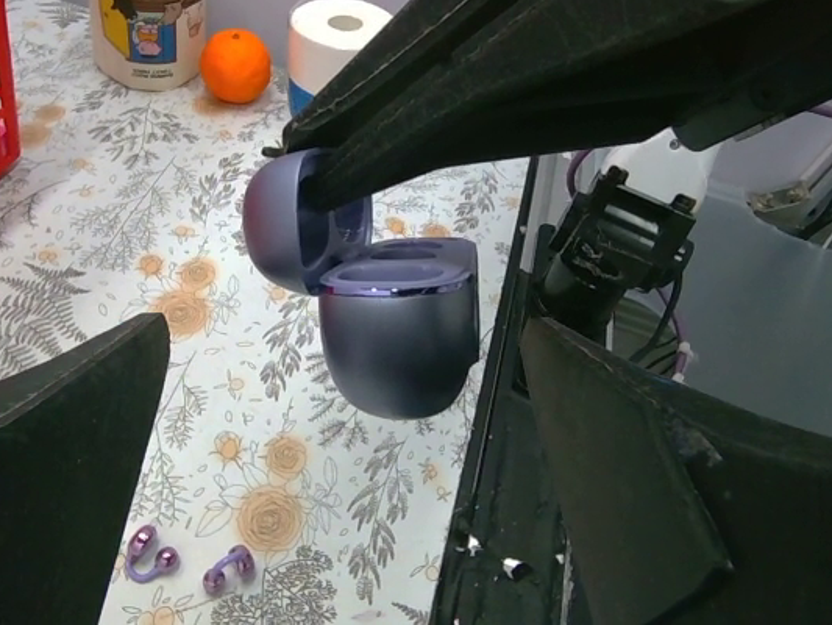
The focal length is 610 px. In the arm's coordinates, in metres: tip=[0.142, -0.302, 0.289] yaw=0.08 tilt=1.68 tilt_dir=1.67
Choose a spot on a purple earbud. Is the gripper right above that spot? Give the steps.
Purple earbud: pixel (241, 555)
Spot straight below the gripper: (345, 329)
Error right in the image ≈ -0.022 m
Error up in the image ≈ 0.036 m (measured parallel to the ground, though from here the point appears below the landing spot)
Image right, in the arm's axes = (cos(yaw), sin(yaw)) = (cos(0.08), sin(0.08)) = (0.997, 0.080)
Image up, in the arm's axes = (-sin(yaw), cos(yaw)) = (-0.080, 0.997)
Move = error right · image right + error up · image up = -0.022 · (0.997, 0.080) + 0.036 · (-0.080, 0.997) = (-0.025, 0.034) m
Target = tip + move = (0.142, -0.302) + (-0.025, 0.034) = (0.117, -0.268) m
Length of the move = √((-0.025)² + 0.034²) = 0.042 m
Lined up (within 0.02 m)? 0.042 ≥ 0.02, so no
